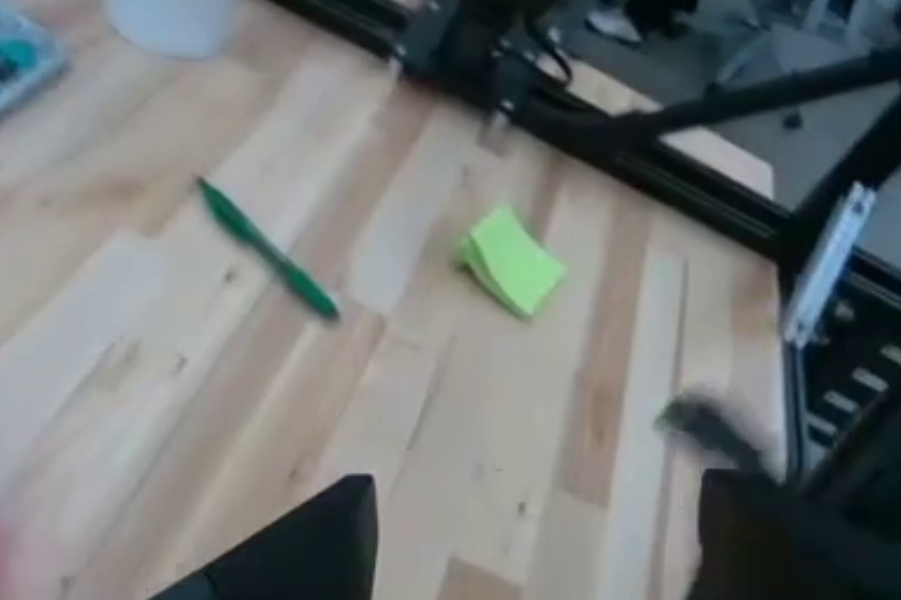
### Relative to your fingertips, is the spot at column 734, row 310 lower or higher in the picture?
Higher

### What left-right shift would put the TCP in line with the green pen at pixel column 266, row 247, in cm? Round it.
14 centimetres left

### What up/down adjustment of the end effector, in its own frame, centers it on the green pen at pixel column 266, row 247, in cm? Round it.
4 centimetres down

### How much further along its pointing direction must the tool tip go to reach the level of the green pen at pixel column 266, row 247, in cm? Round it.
Roughly 41 centimetres

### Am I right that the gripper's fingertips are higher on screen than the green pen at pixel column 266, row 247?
No

